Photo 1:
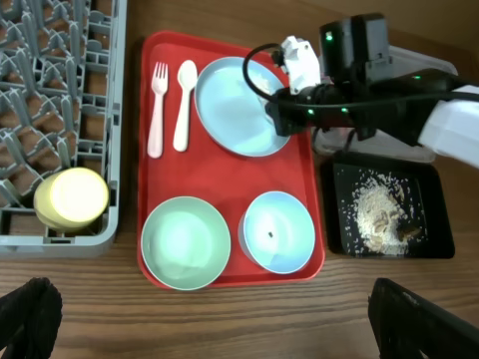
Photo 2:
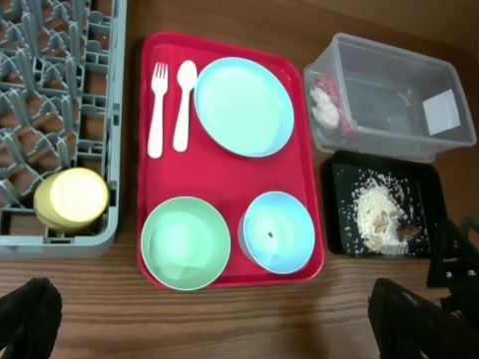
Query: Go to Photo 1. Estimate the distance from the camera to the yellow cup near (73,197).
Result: About 31.6 centimetres
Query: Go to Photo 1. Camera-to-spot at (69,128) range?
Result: About 41.2 centimetres
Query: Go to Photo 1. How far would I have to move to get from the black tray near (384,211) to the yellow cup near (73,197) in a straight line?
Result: About 54.3 centimetres
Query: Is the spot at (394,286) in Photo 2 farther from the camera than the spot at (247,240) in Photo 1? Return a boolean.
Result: False
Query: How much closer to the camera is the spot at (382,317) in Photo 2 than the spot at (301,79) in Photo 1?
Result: 36.8 centimetres
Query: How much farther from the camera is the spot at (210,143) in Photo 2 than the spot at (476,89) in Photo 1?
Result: 21.0 centimetres
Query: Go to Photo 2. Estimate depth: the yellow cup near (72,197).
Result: About 31.6 centimetres
